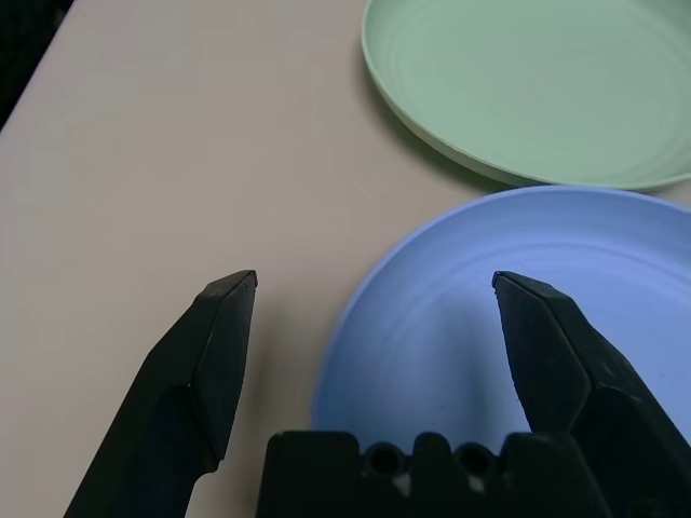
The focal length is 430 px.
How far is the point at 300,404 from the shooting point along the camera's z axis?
153mm

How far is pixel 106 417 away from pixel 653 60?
30.9cm

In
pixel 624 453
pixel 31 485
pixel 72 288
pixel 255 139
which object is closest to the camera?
pixel 624 453

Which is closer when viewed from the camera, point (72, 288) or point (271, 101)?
point (72, 288)

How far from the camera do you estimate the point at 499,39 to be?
0.245 metres

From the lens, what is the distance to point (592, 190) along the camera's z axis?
6.45 inches

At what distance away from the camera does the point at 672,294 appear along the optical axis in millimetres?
163

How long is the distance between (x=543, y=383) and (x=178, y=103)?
221 millimetres

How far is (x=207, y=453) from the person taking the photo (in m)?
0.085

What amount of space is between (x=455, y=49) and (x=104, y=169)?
199 millimetres

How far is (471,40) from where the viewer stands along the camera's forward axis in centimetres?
24.5

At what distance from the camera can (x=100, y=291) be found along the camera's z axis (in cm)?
17.5

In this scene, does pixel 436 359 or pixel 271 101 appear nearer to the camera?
pixel 436 359

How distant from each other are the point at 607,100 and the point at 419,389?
18.1cm

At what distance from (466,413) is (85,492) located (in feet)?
0.397

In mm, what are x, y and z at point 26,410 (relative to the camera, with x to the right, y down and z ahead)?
(-117, 55, 153)

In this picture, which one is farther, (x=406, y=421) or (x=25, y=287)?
(x=25, y=287)

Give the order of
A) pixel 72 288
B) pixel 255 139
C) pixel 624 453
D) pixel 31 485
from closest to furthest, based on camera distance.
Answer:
pixel 624 453 → pixel 31 485 → pixel 72 288 → pixel 255 139

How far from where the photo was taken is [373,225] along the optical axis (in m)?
0.189

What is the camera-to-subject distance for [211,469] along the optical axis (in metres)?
0.087

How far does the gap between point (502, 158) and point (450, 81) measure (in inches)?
2.25

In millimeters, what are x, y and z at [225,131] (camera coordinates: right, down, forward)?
(-62, -66, 218)

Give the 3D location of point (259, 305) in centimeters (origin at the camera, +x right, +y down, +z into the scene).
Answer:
(-3.5, 1.8, 17.1)
